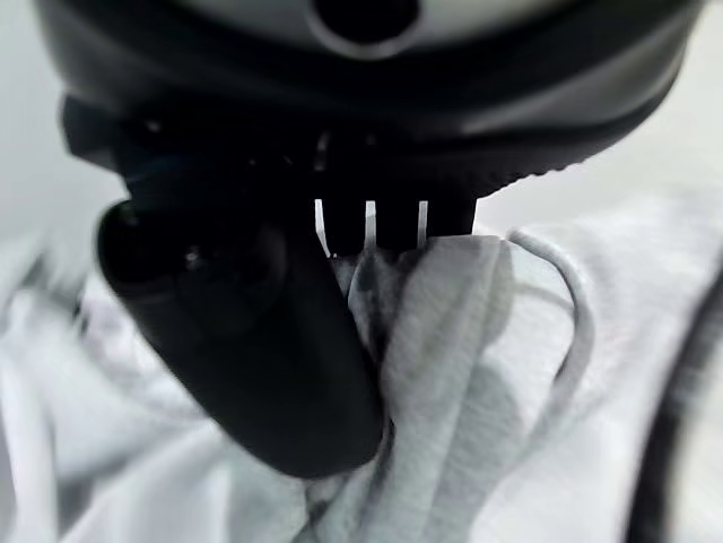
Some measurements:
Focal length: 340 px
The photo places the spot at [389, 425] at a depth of 0.077 m.
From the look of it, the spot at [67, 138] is 0.060 m from the camera.
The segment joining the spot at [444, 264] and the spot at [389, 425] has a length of 0.040 m.
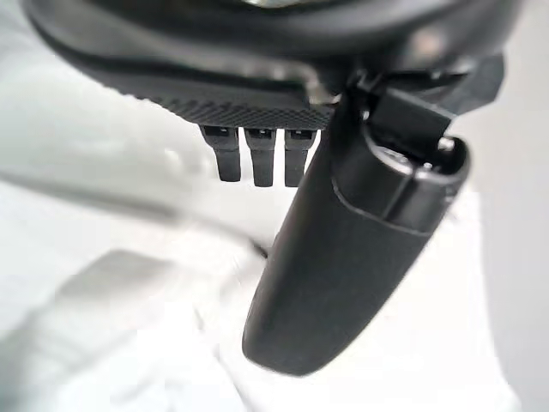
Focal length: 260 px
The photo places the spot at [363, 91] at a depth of 0.052 m.
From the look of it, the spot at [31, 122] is 0.220 m from the camera.
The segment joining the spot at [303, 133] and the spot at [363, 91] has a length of 0.065 m.
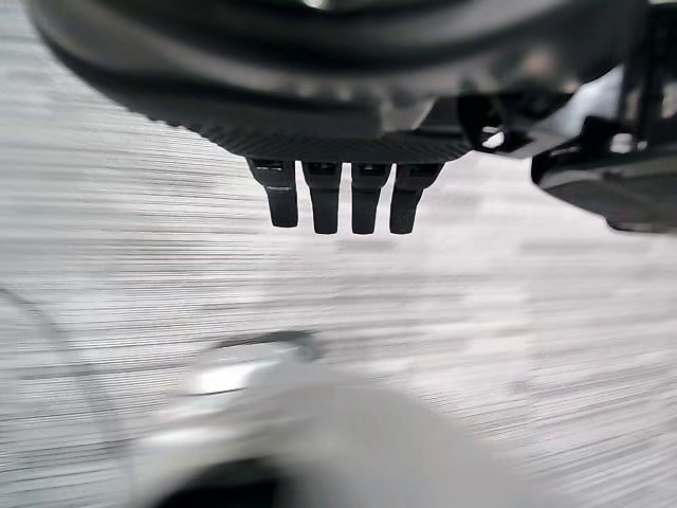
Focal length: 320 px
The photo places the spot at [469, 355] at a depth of 0.702 m.
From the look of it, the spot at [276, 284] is 0.566 m from the camera.
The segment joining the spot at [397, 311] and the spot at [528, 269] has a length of 0.363 m.
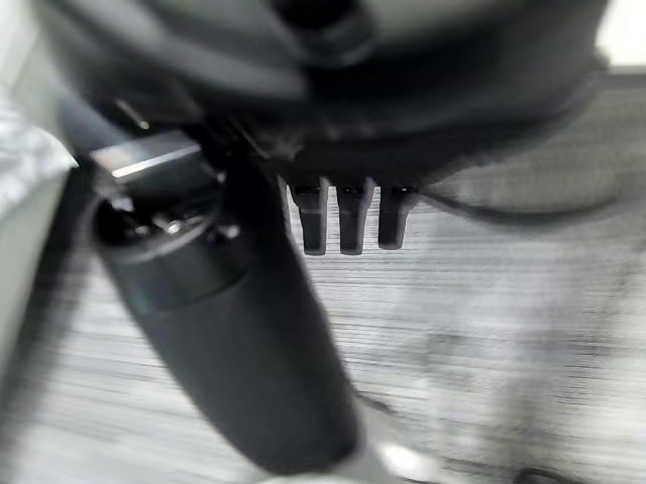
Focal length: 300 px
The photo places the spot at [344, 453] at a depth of 0.082 m.
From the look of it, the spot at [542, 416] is 0.460 m from the camera.
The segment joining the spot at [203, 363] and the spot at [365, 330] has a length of 0.521 m.
